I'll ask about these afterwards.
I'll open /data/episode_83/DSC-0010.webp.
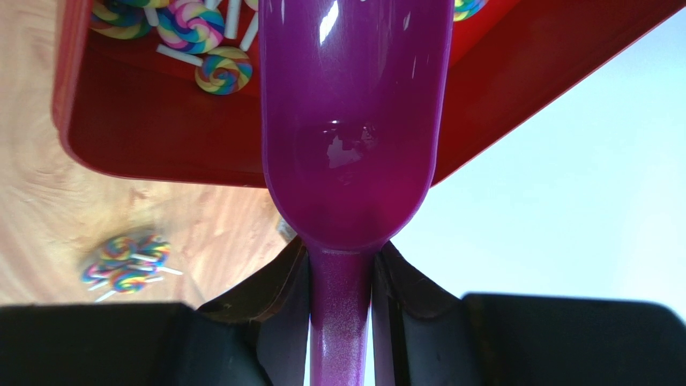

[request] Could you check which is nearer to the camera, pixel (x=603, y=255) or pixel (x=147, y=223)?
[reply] pixel (x=147, y=223)
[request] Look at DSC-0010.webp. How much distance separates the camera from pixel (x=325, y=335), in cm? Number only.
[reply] 12.0
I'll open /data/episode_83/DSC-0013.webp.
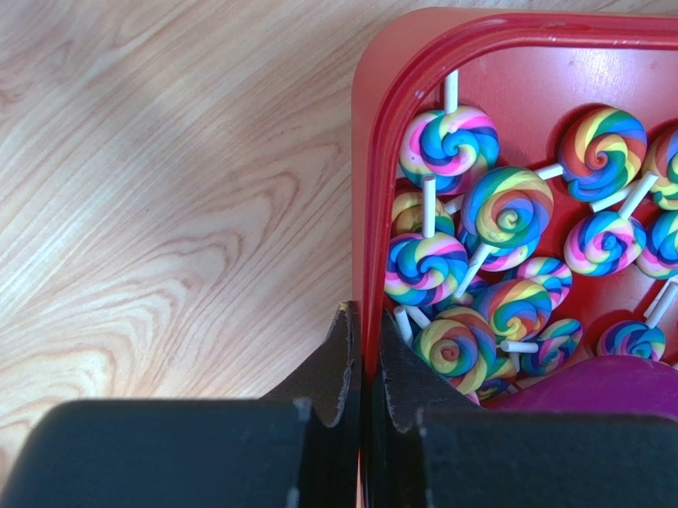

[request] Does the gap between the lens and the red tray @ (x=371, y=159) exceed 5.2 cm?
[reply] Yes.
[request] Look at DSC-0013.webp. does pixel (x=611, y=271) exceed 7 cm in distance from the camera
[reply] Yes.
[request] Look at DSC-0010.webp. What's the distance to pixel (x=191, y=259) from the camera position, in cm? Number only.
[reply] 44.7
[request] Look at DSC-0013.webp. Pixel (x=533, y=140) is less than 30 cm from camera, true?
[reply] Yes.
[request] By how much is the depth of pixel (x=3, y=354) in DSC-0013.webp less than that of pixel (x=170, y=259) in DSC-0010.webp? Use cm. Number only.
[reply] 22.4
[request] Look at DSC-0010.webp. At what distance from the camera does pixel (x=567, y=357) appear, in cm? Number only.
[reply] 3.0
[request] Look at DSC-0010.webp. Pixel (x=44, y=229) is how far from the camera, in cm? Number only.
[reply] 22.2
